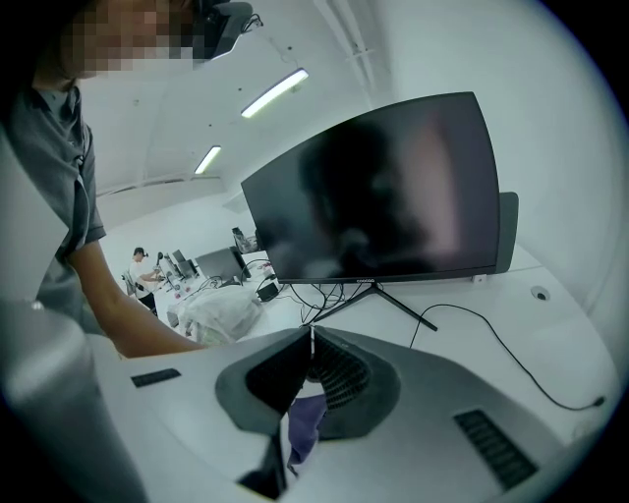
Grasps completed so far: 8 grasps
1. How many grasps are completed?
8 grasps
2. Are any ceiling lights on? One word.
Yes
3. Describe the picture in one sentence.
A fisheye view from a gripper shows a black monitor on a white desk, a person in a grey shirt at the left, and another person working in the background of a white room.
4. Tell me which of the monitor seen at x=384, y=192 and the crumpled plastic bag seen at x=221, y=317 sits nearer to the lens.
monitor
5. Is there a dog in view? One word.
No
